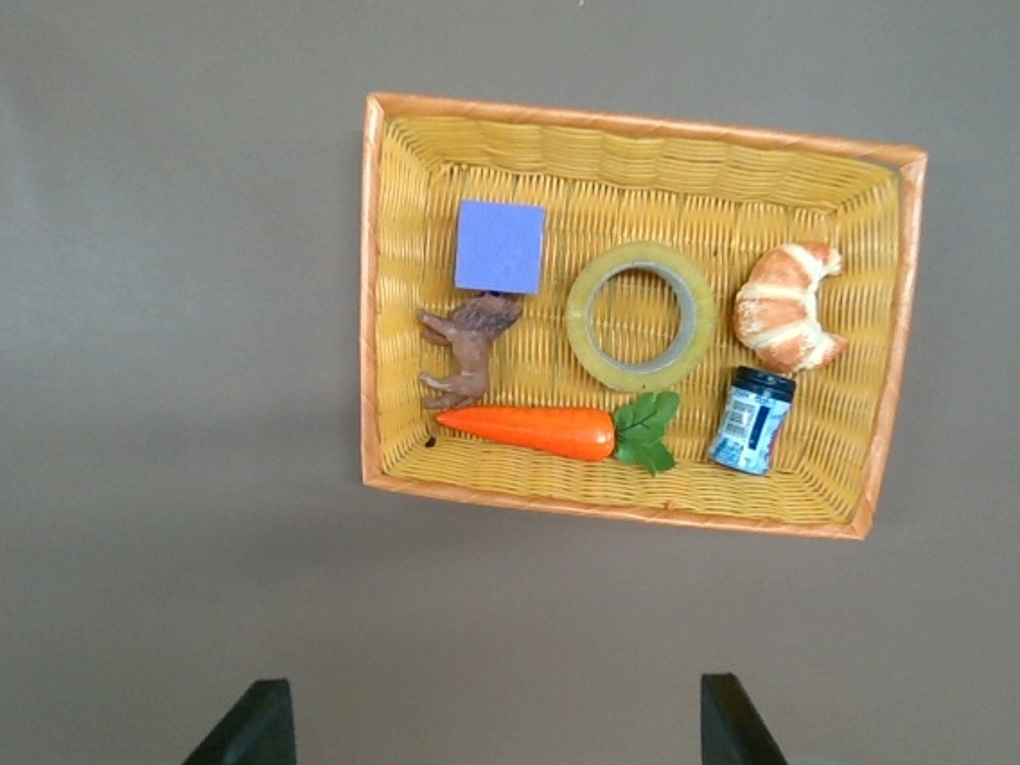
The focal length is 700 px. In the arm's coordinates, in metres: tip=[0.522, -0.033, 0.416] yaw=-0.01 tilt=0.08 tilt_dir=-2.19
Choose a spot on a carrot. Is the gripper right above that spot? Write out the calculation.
Carrot: at (552, 428)
Spot straight below the gripper: (549, 417)
Offset right in the picture ≈ 0.002 m
Offset up in the picture ≈ -0.008 m
Picture right, in the arm's axes = (cos(yaw), sin(yaw)) = (cos(-0.01), sin(-0.01)) = (1.000, -0.010)
Picture up, in the arm's axes = (-sin(yaw), cos(yaw)) = (0.010, 1.000)
Move = offset right × picture right + offset up × picture up = 0.002 × (1.000, -0.010) + (-0.008) × (0.010, 1.000) = (0.002, -0.008) m
New position = tip + move = (0.522, -0.033) + (0.002, -0.008) = (0.524, -0.041) m
Distance to move = √(0.002² + (-0.008)²) = 0.008 m
Lined up (within 0.02 m)? 0.008 < 0.02, so yes
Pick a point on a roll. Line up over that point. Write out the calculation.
Roll: at (641, 316)
Spot straight below the gripper: (549, 417)
Offset right in the picture ≈ 0.075 m
Offset up in the picture ≈ 0.078 m
Picture right, in the arm's axes = (cos(yaw), sin(yaw)) = (cos(-0.01), sin(-0.01)) = (1.000, -0.010)
Picture up, in the arm's axes = (-sin(yaw), cos(yaw)) = (0.010, 1.000)
Move = offset right × picture right + offset up × picture up = 0.075 × (1.000, -0.010) + 0.078 × (0.010, 1.000) = (0.076, 0.077) m
New position = tip + move = (0.522, -0.033) + (0.076, 0.077) = (0.598, 0.044) m
Distance to move = √(0.076² + 0.077²) = 0.108 m
Lined up already (within 0.02 m)? 0.108 ≥ 0.02, so no
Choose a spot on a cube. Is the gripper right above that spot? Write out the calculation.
Cube: at (503, 245)
Spot straight below the gripper: (549, 417)
Offset right in the picture ≈ -0.029 m
Offset up in the picture ≈ 0.131 m
Picture right, in the arm's axes = (cos(yaw), sin(yaw)) = (cos(-0.01), sin(-0.01)) = (1.000, -0.010)
Picture up, in the arm's axes = (-sin(yaw), cos(yaw)) = (0.010, 1.000)
Move = offset right × picture right + offset up × picture up = -0.029 × (1.000, -0.010) + 0.131 × (0.010, 1.000) = (-0.028, 0.131) m
New position = tip + move = (0.522, -0.033) + (-0.028, 0.131) = (0.494, 0.098) m
Distance to move = √((-0.028)² + 0.131²) = 0.134 m
Lined up (within 0.02 m)? 0.134 ≥ 0.02, so no
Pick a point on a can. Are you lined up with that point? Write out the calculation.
Can: at (753, 421)
Spot straight below the gripper: (549, 417)
Offset right in the picture ≈ 0.157 m
Offset up in the picture ≈ 0.000 m
Picture right, in the arm's axes = (cos(yaw), sin(yaw)) = (cos(-0.01), sin(-0.01)) = (1.000, -0.010)
Picture up, in the arm's axes = (-sin(yaw), cos(yaw)) = (0.010, 1.000)
Move = offset right × picture right + offset up × picture up = 0.157 × (1.000, -0.010) + 0.000 × (0.010, 1.000) = (0.157, -0.002) m
New position = tip + move = (0.522, -0.033) + (0.157, -0.002) = (0.679, -0.035) m
Distance to move = √(0.157² + (-0.002)²) = 0.157 m
Lined up (within 0.02 m)? 0.157 ≥ 0.02, so no
